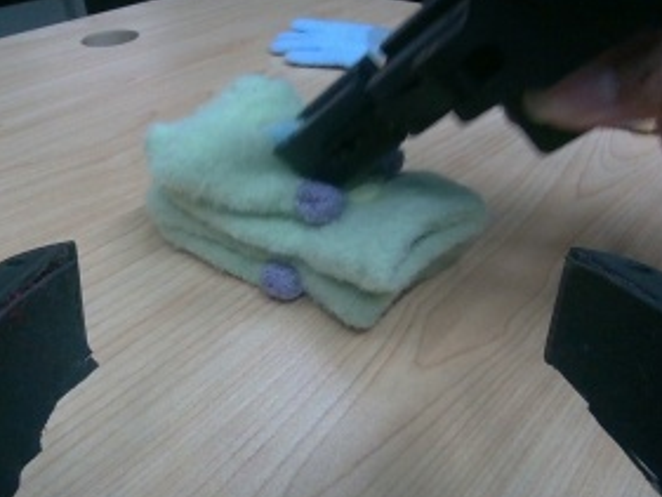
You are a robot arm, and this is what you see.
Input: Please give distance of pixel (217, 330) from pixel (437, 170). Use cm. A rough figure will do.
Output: 14 cm
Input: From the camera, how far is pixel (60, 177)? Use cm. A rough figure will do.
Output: 24 cm
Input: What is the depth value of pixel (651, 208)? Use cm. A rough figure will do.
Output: 23 cm
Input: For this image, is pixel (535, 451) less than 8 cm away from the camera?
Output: No
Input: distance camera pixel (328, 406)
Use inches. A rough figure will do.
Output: 6 in
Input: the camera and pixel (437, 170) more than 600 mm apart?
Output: No
